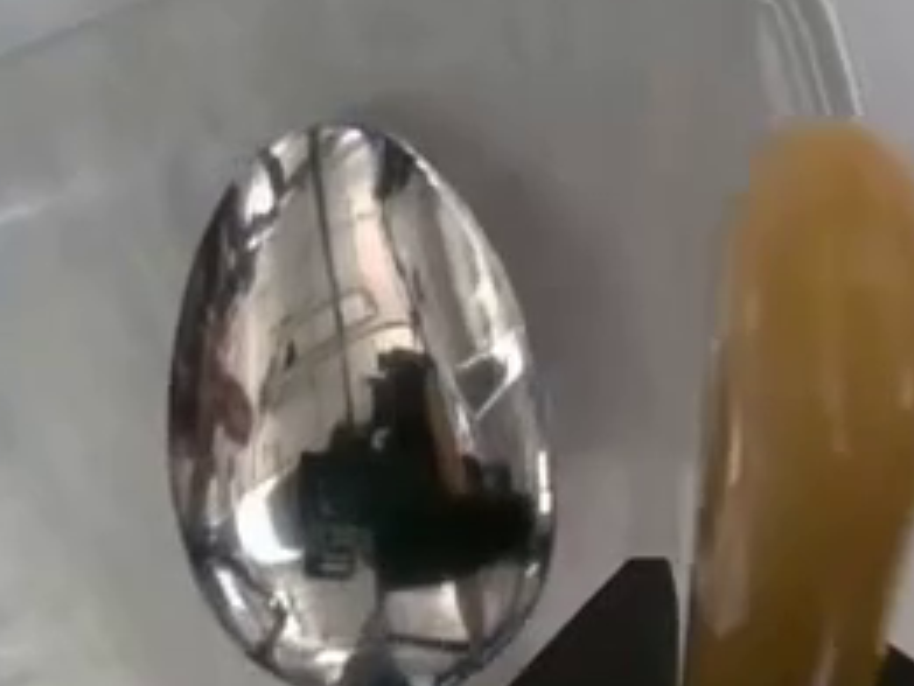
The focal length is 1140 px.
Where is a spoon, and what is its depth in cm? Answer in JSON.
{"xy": [358, 456], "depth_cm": 12.0}
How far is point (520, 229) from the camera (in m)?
0.132
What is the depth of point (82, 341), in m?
0.138
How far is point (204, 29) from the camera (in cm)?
12.6
